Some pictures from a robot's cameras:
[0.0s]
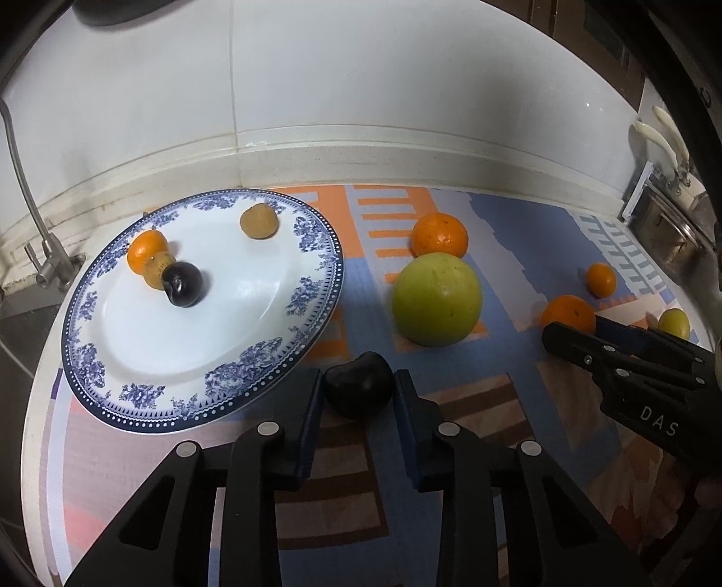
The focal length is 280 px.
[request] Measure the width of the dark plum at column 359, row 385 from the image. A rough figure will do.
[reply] 0.03 metres
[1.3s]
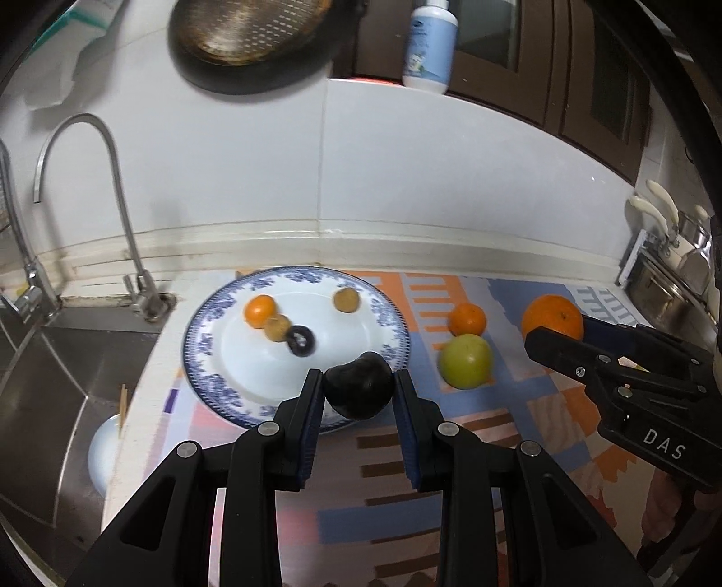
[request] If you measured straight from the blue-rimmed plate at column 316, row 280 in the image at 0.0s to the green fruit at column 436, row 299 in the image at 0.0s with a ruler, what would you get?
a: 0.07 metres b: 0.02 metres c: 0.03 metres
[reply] a
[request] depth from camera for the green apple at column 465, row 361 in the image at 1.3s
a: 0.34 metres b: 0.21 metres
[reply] b
